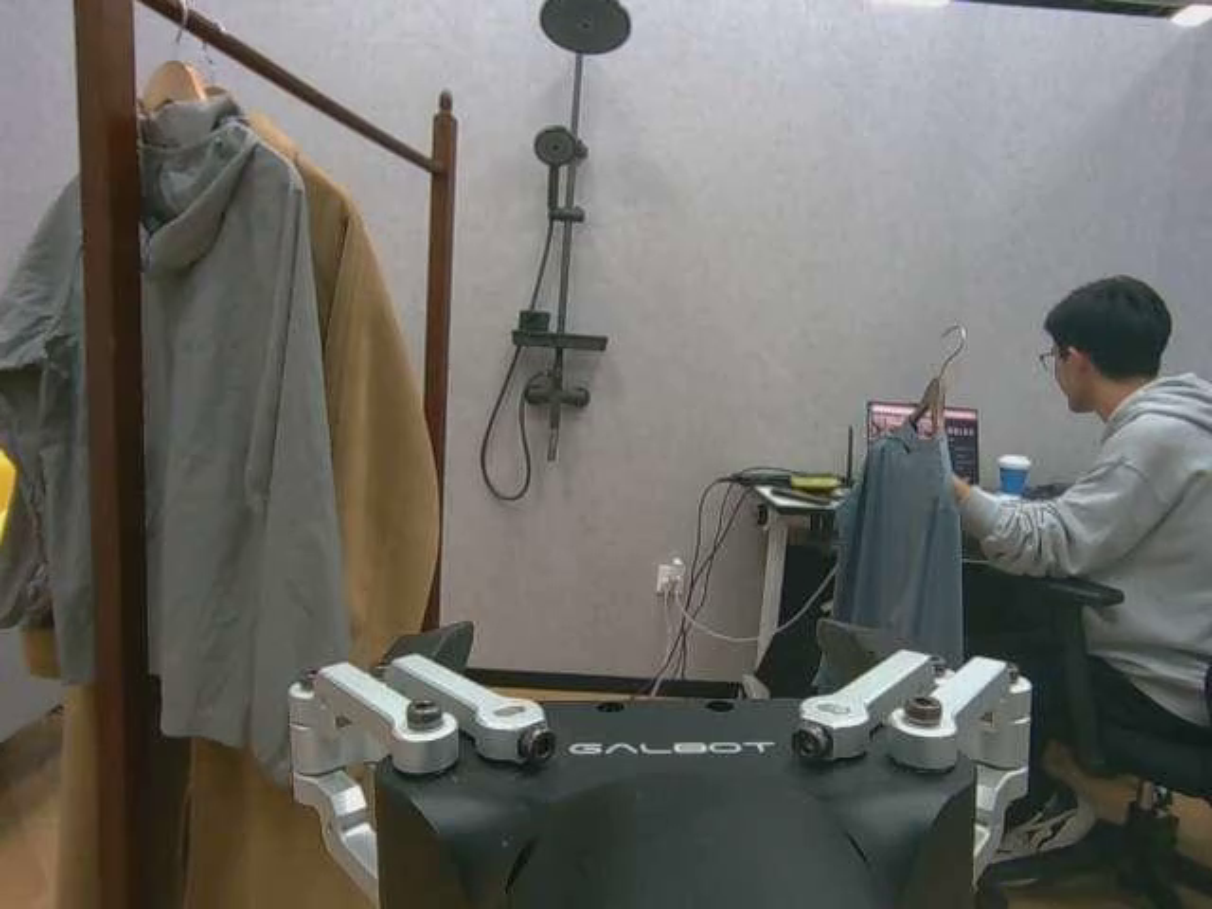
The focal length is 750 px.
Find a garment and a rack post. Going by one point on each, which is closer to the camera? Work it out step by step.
Garment: pixel (898, 521), depth ≈ 124.8 cm
Rack post: pixel (124, 671), depth ≈ 82.7 cm
Compare the depths: 82.7 < 124.8
Closer to the camera: rack post
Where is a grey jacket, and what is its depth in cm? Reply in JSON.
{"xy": [247, 610], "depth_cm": 84.8}
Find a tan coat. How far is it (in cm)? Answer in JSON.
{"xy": [258, 856], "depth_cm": 100.7}
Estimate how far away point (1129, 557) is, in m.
1.327
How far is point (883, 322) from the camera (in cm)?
228.5
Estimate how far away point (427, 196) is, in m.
2.201
